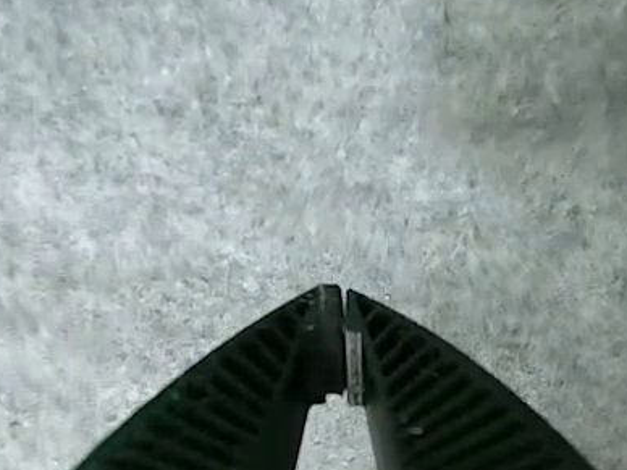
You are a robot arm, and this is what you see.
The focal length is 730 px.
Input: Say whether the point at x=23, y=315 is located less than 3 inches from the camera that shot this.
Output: nope
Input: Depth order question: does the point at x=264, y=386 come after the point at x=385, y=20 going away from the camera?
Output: nope
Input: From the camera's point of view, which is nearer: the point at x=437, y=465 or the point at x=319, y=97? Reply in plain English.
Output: Of the point at x=437, y=465 and the point at x=319, y=97, nearest the camera position is the point at x=437, y=465.
